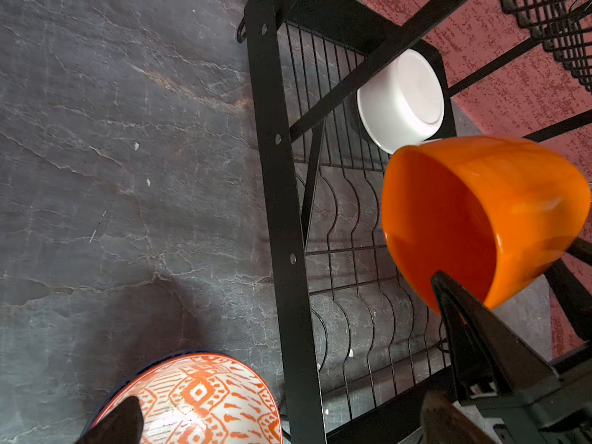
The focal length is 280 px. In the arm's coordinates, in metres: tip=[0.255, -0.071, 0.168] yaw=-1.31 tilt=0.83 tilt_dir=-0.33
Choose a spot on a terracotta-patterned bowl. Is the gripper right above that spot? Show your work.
Terracotta-patterned bowl: at (211, 441)
Spot straight below the gripper: (198, 364)
Error right in the picture ≈ 0.022 m
Error up in the picture ≈ -0.058 m
Picture right, in the arm's axes = (cos(yaw), sin(yaw)) = (cos(-1.31), sin(-1.31)) = (0.258, -0.966)
Picture up, in the arm's axes = (-sin(yaw), cos(yaw)) = (0.966, 0.258)
Move = error right × picture right + error up × picture up = 0.022 × (0.258, -0.966) + (-0.058) × (0.966, 0.258) = (-0.050, -0.036) m
Goal = tip + move = (0.255, -0.071) + (-0.050, -0.036) = (0.205, -0.107) m
Distance to move = √((-0.050)² + (-0.036)²) = 0.062 m
Lined up (within 0.02 m)? 0.062 ≥ 0.02, so no
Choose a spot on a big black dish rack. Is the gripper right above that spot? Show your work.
Big black dish rack: at (362, 335)
Spot straight below the gripper: (198, 364)
Error right in the picture ≈ 0.209 m
Error up in the picture ≈ 0.001 m
Picture right, in the arm's axes = (cos(yaw), sin(yaw)) = (cos(-1.31), sin(-1.31)) = (0.258, -0.966)
Picture up, in the arm's axes = (-sin(yaw), cos(yaw)) = (0.966, 0.258)
Move = error right × picture right + error up × picture up = 0.209 × (0.258, -0.966) + 0.001 × (0.966, 0.258) = (0.055, -0.202) m
Goal = tip + move = (0.255, -0.071) + (0.055, -0.202) = (0.310, -0.273) m
Distance to move = √(0.055² + (-0.202)²) = 0.209 m
Lined up (within 0.02 m)? 0.209 ≥ 0.02, so no
